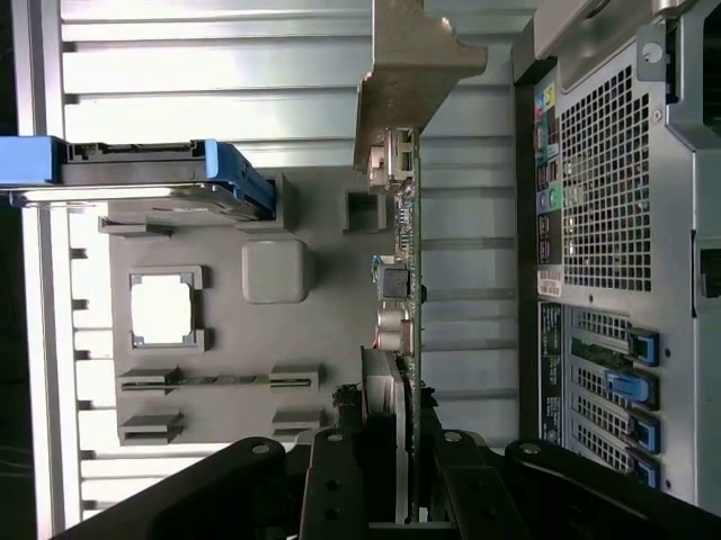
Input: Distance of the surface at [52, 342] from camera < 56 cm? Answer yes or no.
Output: Yes.
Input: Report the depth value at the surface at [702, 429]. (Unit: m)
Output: 0.180 m.
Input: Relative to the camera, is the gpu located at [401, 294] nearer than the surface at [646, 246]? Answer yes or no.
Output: Yes.
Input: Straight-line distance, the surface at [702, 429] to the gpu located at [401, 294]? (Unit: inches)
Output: 5.7 in.
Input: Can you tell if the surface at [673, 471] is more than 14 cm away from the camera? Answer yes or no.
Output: Yes.
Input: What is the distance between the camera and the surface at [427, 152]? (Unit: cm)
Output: 34.3 cm.
